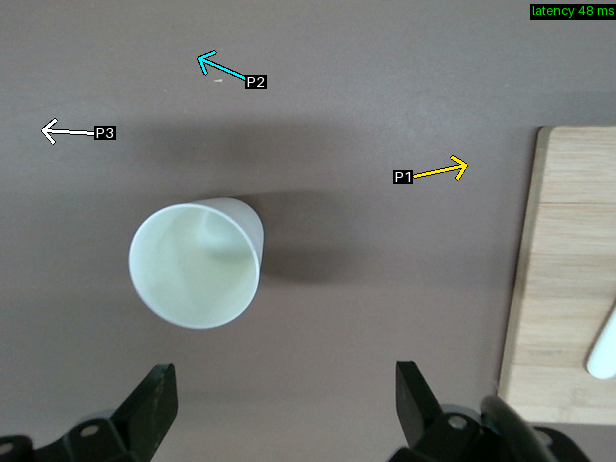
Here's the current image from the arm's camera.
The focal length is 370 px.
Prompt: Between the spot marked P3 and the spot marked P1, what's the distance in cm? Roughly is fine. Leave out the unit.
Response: 31

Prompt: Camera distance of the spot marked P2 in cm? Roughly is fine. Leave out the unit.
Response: 26

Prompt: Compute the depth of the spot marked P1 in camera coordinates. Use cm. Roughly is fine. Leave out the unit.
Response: 27

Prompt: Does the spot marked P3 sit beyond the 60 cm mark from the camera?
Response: no

